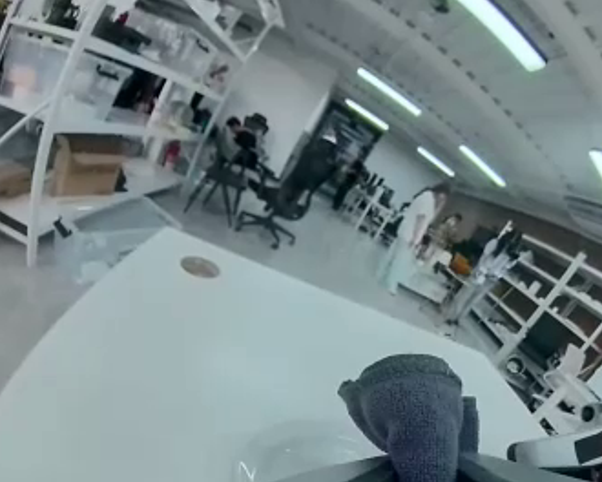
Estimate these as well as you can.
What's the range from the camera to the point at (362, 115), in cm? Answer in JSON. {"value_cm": 621.9}
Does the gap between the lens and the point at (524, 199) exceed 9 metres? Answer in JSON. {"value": false}
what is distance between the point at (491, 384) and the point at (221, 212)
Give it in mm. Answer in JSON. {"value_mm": 3211}
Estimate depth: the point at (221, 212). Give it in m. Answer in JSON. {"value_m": 3.337}
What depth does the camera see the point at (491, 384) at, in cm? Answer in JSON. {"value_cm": 47.7}
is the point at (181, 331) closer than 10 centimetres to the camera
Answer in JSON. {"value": false}
